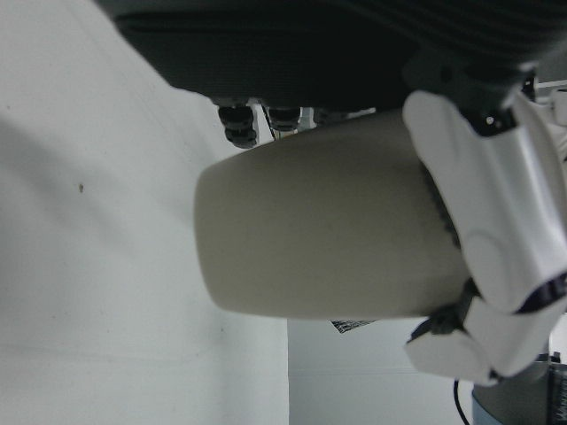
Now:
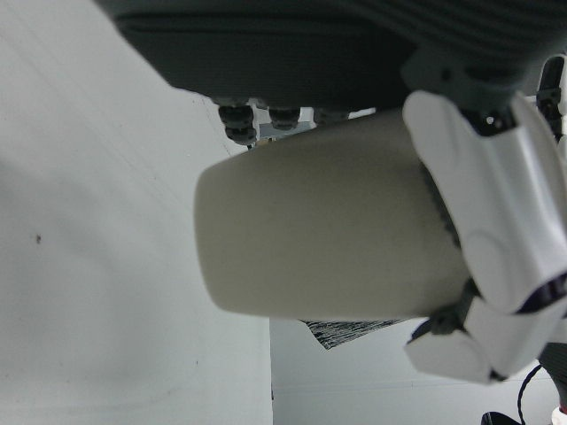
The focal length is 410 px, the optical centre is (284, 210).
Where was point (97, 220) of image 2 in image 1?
[132, 177]
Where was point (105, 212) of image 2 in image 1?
[140, 170]
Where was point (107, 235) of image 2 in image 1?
[142, 194]
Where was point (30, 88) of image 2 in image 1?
[73, 39]
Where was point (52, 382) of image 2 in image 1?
[94, 329]
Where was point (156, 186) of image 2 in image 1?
[186, 151]
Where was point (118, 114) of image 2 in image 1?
[151, 75]
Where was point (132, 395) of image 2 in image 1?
[164, 353]
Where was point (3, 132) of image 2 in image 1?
[48, 78]
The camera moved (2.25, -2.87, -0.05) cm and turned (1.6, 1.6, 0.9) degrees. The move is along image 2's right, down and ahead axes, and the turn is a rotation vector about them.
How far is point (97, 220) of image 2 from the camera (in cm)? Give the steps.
Same point in image 1: (132, 177)
Lens distortion: small
With the camera's turn undone = (132, 177) rotated by (-1.6, -1.6, -0.9) degrees = (119, 191)
Shift in y = 191 - 220 = -29 px
Pixels from centre = 191 - 210 = -19 px
Depth = (focal length * move down - pixels from centre * move ahead) / shift = (410 * (-2.87) - (-19) * (-0.05)) / (-29) = (-1176.7 - 0.95) / (-29) = -1177.65 / (-29) = 40.6 cm
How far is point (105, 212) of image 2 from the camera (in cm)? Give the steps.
Same point in image 1: (140, 170)
Lens distortion: small
With the camera's turn undone = (140, 170) rotated by (-1.6, -1.6, -0.9) degrees = (127, 184)
Shift in y = 184 - 212 = -28 px
Pixels from centre = 184 - 210 = -26 px
Depth = (focal length * move down - pixels from centre * move ahead) / shift = (410 * (-2.87) - (-26) * (-0.05)) / (-28) = (-1176.7 - 1.3) / (-28) = -1178 / (-28) = 42.1 cm
